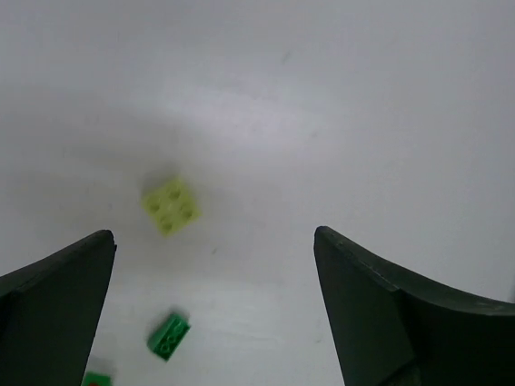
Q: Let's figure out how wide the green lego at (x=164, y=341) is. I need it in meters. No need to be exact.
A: 0.02 m.
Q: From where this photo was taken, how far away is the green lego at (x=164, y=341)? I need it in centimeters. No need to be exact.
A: 28 cm.
